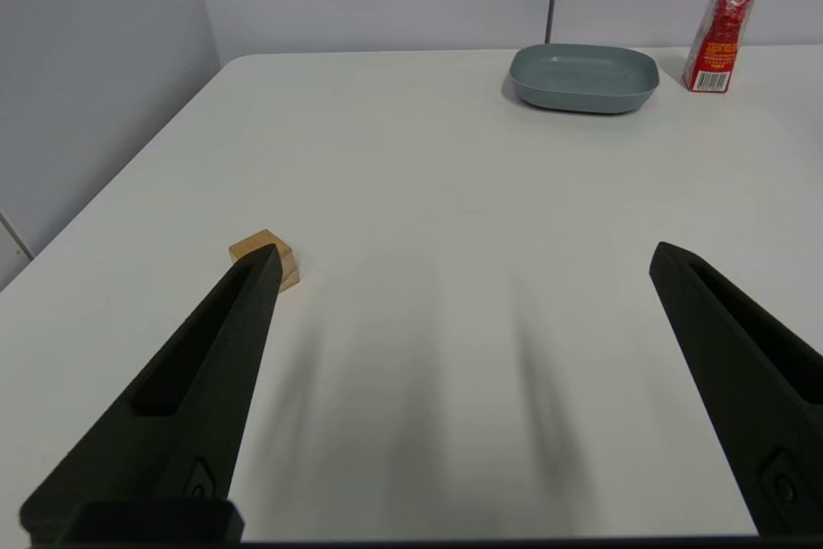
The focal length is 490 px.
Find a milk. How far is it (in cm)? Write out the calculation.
Position in the image: (716, 45)
Edges: (695, 37), (737, 50)
Apparent span = √((737 − 695)² + (50 − 37)²) = 44 px
Real span ≈ 3.8 cm
Distance = focal length × real span / apparent span = 490 × 3.8 / 44 = 42.3 cm
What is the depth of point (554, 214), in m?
0.327
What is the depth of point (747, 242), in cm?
30.0
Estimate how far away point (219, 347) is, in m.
0.085
